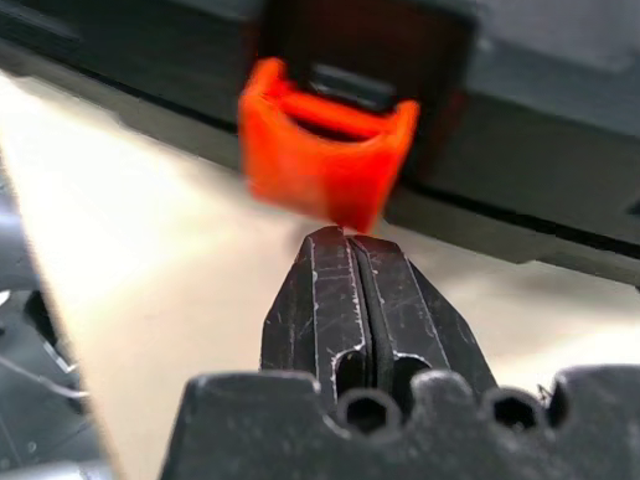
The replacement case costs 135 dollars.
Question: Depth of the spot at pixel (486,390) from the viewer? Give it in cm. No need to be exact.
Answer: Depth: 6 cm.

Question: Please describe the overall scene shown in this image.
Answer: A black gripper with worn, scratched fingers extends from the bottom of the image over a pale, flat surface. Its tips are near a brightly coloured latch-like piece attached to a large dark object that spans the upper part of the view. Beyond the edge of the surface, at the lower left, a blurry grey area with a few indistinct items can be seen.

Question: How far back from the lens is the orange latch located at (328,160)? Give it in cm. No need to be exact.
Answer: 8 cm.

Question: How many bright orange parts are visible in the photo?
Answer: One orange part.

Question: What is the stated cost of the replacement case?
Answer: 135 dollars.

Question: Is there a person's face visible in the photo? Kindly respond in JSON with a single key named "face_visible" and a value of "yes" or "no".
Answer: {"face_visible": "no"}

